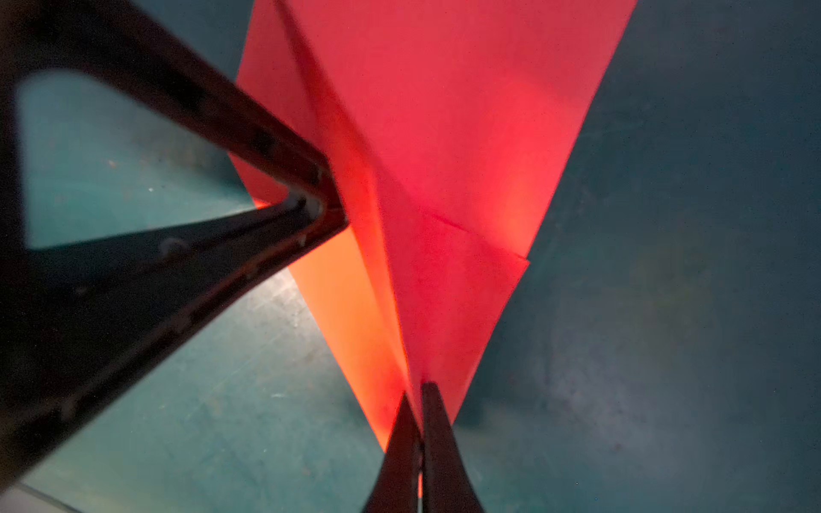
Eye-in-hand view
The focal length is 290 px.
Along the gripper's pointing direction, would the paper located at (466,133) lie beyond a 0.6 inches advance?
(A) Yes (B) No
Answer: A
Gripper needs to face the paper located at (466,133). What's the shift across and up/down?
(A) 0.7 inches to the right; 3.0 inches down (B) 0.7 inches to the right; 3.0 inches up
Answer: B
